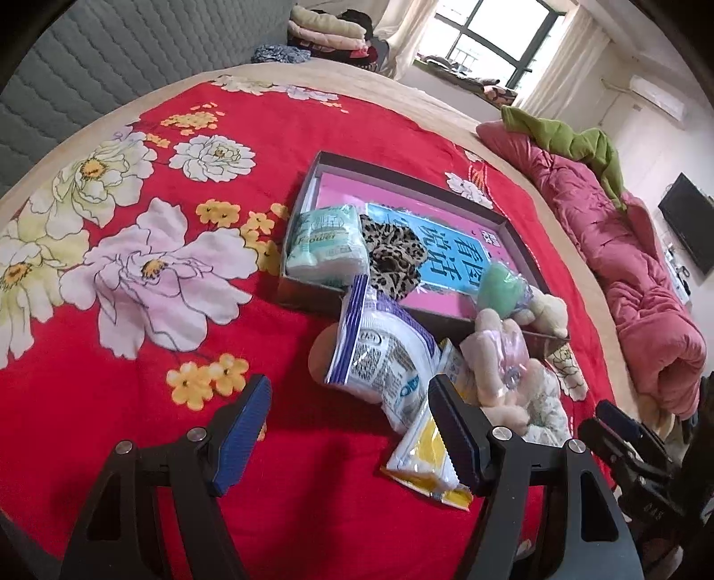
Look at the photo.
how wide the tissue pack is?
Answer: 5.7 centimeters.
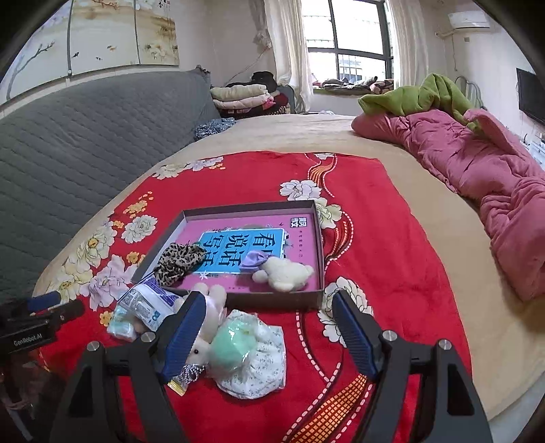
how wide the small cream plush bear is?
Answer: 6.5 centimeters.
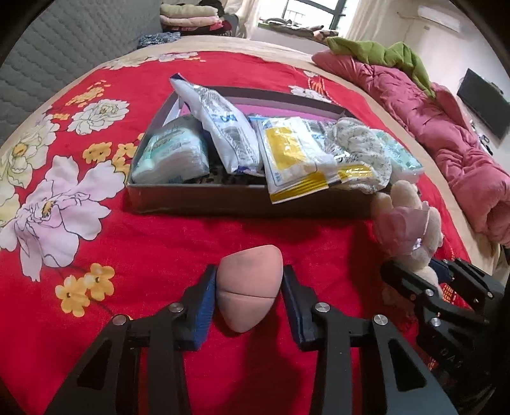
how wide the pink egg-shaped sponge is?
Answer: 3.4 centimeters.
